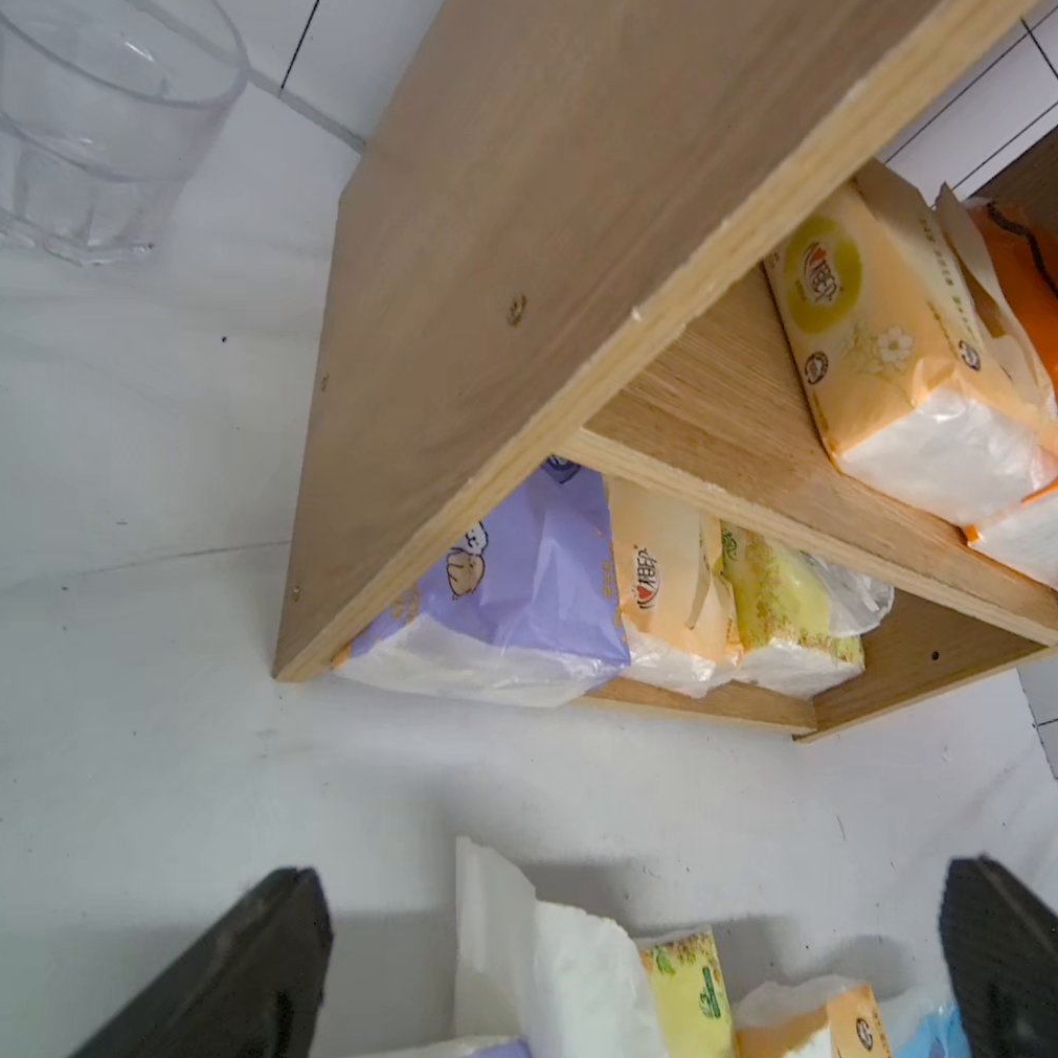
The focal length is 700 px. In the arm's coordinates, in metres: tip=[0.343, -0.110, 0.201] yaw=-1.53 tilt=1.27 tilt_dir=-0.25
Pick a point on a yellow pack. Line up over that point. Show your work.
Yellow pack: pixel (926, 381)
Where the gripper would land: (186, 1006)
Offset right in the picture ≈ 0.107 m
Offset up in the picture ≈ 0.146 m
Picture right, in the arm's axes = (cos(yaw), sin(yaw)) = (cos(-1.53), sin(-1.53)) = (0.041, -0.999)
Picture up, in the arm's axes = (-sin(yaw), cos(yaw)) = (0.999, 0.041)
Move = offset right × picture right + offset up × picture up = 0.107 × (0.041, -0.999) + 0.146 × (0.999, 0.041) = (0.150, -0.101) m
Target = tip + move = (0.343, -0.110) + (0.150, -0.101) = (0.493, -0.211) m
Length of the move = √(0.150² + (-0.101)²) = 0.181 m
Already lined up (within 0.02 m)? 0.181 ≥ 0.02, so no
